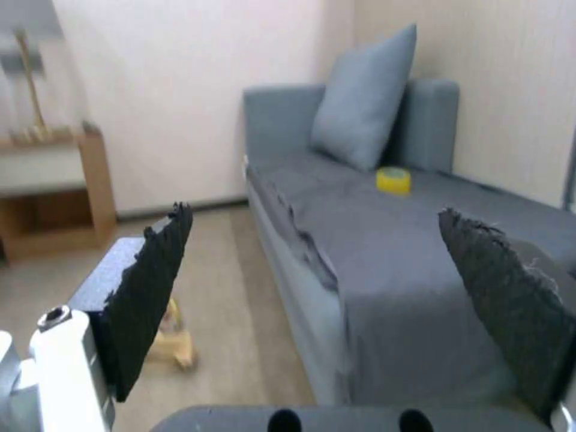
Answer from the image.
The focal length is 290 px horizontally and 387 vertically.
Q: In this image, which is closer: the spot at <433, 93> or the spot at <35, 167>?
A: spot at <433, 93>
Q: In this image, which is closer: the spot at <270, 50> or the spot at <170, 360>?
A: spot at <170, 360>
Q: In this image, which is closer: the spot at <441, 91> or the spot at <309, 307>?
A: spot at <309, 307>
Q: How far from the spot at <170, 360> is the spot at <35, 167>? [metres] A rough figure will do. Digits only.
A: 1.05
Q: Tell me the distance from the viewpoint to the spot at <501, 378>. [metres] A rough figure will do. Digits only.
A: 0.65
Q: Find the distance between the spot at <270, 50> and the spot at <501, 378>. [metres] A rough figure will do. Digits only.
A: 1.67
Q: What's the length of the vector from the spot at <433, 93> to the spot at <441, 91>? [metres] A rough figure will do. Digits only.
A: 0.03
